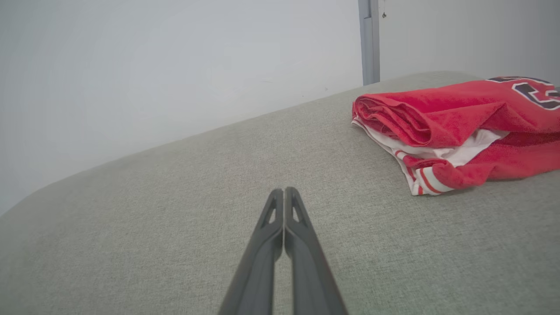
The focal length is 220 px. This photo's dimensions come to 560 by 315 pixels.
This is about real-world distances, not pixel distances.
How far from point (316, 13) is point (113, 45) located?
19.04 inches

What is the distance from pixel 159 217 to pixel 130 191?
0.105m

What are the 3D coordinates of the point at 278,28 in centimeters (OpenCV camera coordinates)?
(-0.2, -30.9, 51.5)

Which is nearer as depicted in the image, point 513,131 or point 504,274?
point 504,274

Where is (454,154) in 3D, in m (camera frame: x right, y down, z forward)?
(0.150, -0.002, 0.183)

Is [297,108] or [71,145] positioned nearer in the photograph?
[297,108]

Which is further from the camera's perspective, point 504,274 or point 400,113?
point 400,113

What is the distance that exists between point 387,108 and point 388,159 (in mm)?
55

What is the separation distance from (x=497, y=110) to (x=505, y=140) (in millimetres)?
32

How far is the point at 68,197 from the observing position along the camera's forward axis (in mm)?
389

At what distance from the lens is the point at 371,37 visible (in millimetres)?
596

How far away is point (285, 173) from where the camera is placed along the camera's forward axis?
25.9 cm

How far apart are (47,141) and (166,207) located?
0.659 metres

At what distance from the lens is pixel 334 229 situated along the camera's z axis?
0.190 metres

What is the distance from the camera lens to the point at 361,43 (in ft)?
1.799

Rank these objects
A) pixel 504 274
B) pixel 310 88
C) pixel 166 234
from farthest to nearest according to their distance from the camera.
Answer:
1. pixel 310 88
2. pixel 166 234
3. pixel 504 274

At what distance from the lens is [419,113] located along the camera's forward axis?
0.193 meters

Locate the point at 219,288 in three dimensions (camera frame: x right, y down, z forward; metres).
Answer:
(-0.050, 0.110, 0.181)

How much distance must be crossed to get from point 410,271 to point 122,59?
0.678 meters

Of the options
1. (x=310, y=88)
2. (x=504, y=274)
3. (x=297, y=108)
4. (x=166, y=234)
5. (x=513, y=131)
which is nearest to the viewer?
(x=504, y=274)

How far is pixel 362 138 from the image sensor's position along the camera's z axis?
0.275 metres

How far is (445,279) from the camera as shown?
14.1 centimetres

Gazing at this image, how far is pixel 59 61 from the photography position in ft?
1.616
